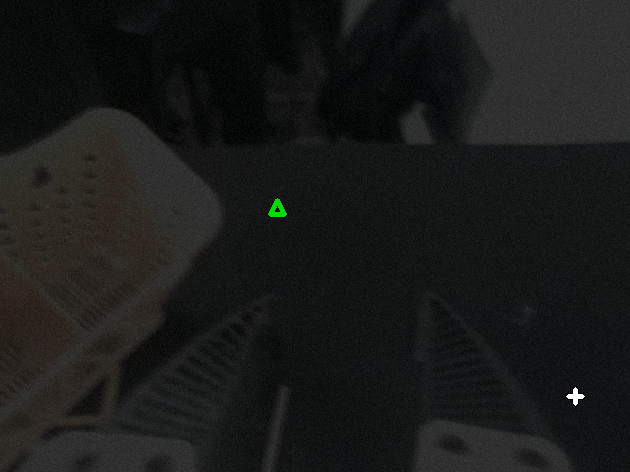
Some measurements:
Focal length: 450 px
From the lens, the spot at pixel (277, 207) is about 37.3 centimetres away.
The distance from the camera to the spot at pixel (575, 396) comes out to 29.0 centimetres.
